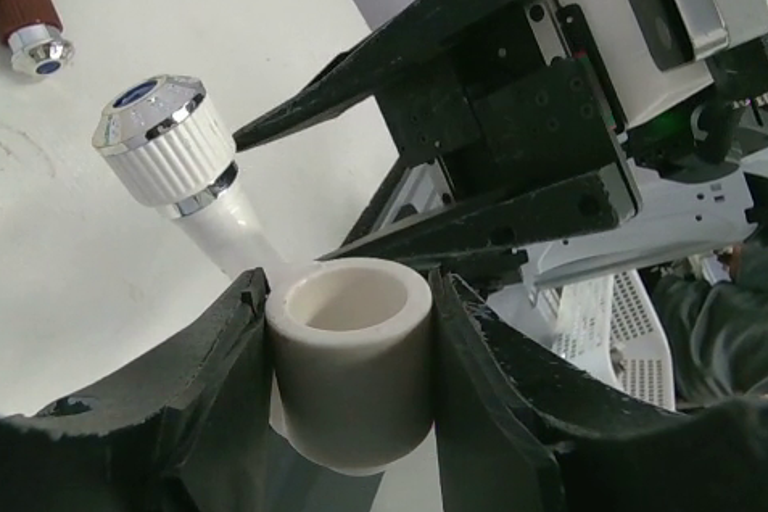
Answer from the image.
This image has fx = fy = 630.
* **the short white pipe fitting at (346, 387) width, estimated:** 2.9 cm
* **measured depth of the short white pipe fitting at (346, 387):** 11.4 cm
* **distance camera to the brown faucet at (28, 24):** 38.1 cm
